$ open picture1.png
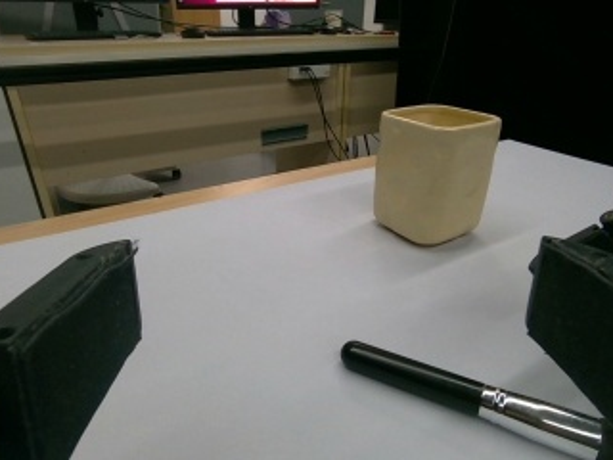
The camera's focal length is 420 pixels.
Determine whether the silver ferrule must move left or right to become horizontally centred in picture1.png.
left
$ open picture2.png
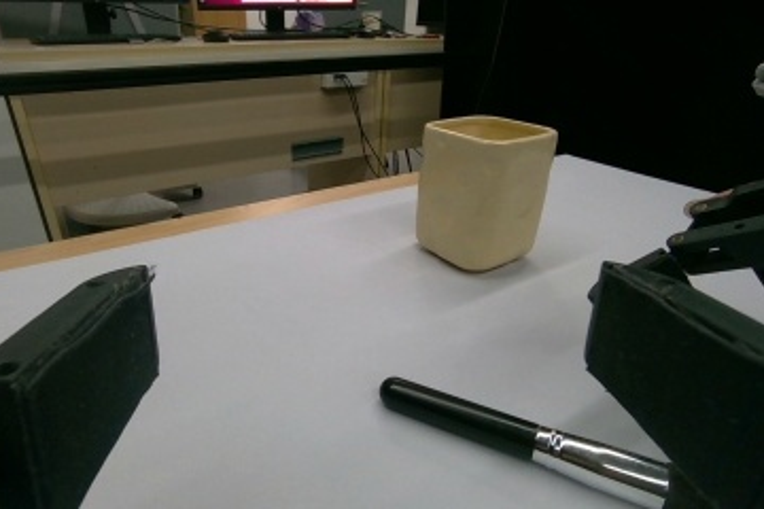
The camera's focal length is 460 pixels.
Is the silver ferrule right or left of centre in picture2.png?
right
